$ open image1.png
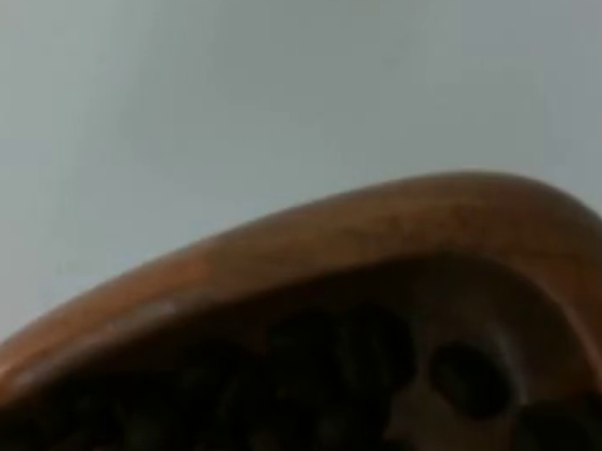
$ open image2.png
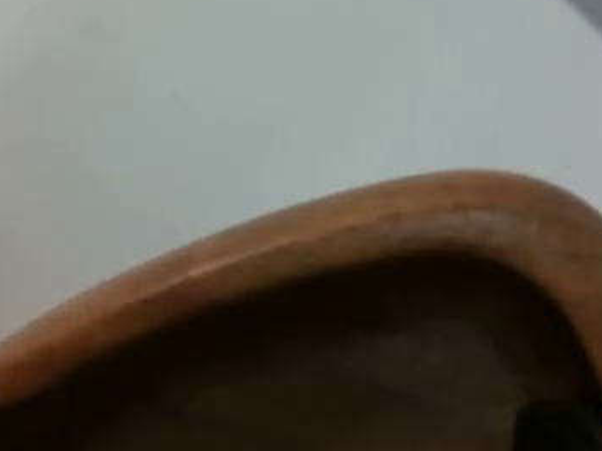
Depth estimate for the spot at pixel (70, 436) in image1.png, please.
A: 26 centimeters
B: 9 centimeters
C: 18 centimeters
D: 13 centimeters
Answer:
D
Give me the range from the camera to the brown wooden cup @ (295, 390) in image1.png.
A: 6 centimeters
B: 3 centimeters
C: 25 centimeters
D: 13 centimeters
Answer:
D
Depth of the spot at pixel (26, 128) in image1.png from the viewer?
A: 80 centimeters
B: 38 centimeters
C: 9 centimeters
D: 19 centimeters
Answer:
B
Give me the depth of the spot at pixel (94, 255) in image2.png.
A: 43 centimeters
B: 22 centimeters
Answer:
A
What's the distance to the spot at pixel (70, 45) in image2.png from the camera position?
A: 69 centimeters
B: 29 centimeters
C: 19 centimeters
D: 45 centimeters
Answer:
D
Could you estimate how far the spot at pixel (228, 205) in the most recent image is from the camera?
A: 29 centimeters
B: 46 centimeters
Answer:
B
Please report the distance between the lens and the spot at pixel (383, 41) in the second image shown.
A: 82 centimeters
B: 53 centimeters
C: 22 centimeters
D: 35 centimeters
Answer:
B
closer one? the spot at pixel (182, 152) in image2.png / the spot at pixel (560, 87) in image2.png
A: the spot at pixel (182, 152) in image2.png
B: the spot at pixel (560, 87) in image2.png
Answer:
A
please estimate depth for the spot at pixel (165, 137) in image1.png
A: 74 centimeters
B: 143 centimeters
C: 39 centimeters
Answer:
C
